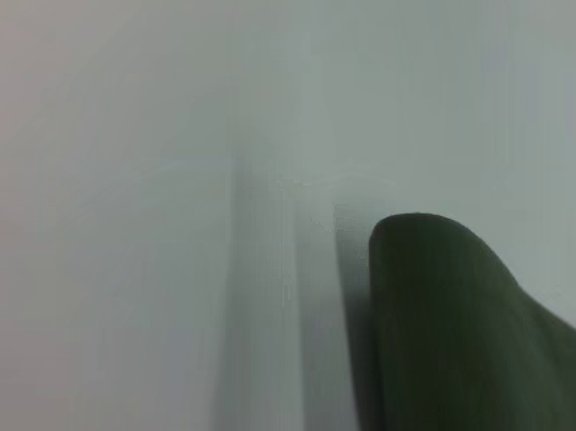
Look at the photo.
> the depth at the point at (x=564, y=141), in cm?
43.0
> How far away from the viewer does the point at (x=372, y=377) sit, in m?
0.227
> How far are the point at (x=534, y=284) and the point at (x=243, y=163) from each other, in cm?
17.0
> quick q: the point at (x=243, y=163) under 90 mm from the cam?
No
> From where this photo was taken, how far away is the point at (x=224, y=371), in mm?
184
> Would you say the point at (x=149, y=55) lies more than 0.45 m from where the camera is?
No
